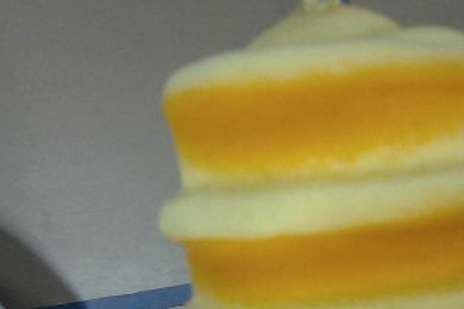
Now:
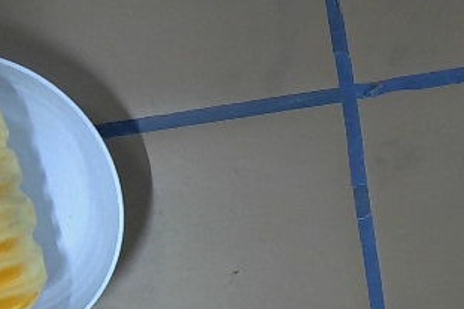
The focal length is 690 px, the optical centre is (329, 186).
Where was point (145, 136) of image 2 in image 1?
out of view
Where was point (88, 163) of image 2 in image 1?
out of view
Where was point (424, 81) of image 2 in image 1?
out of view
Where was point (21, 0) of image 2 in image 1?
out of view
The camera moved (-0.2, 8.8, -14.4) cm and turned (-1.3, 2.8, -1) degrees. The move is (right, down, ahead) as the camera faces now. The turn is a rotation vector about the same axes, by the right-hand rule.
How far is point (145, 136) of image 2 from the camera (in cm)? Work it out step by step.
In image 1: out of view, so can't triangulate
Estimated depth ≈ 45.8 cm
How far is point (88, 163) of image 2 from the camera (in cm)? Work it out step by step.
In image 1: out of view, so can't triangulate
Estimated depth ≈ 45.5 cm
